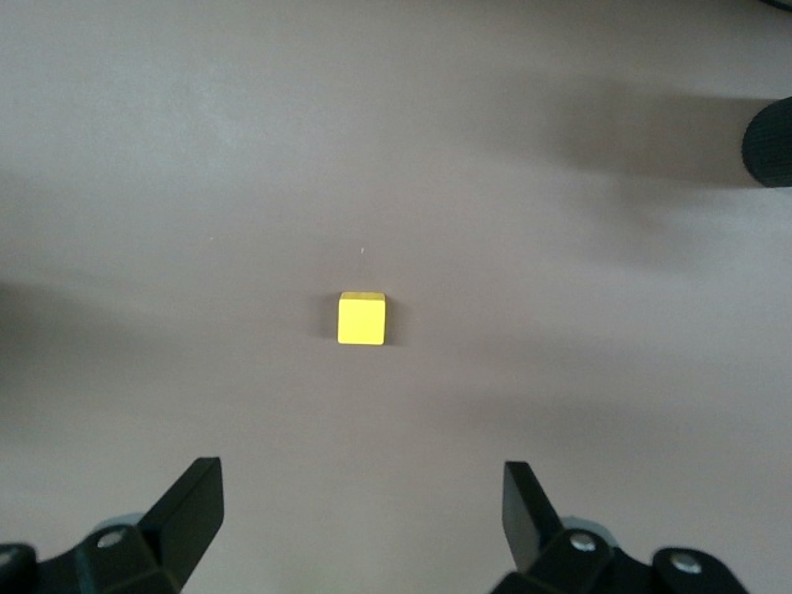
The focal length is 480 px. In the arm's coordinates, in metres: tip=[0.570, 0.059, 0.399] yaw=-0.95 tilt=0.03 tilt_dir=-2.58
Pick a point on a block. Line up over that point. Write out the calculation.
Block: pixel (361, 319)
Spot straight below the gripper: (387, 299)
Offset right in the image ≈ -0.027 m
Offset up in the image ≈ -0.015 m
Image right, in the arm's axes = (cos(yaw), sin(yaw)) = (cos(-0.95), sin(-0.95)) = (0.582, -0.813)
Image up, in the arm's axes = (-sin(yaw), cos(yaw)) = (0.813, 0.582)
Move = offset right * image right + offset up * image up = -0.027 * (0.582, -0.813) + (-0.015) * (0.813, 0.582) = (-0.028, 0.013) m
Target = tip + move = (0.570, 0.059) + (-0.028, 0.013) = (0.542, 0.072) m
Length of the move = sqrt((-0.028)^2 + 0.013^2) = 0.031 m
Lined up before moving (within 0.02 m)? 0.031 >= 0.02, so no
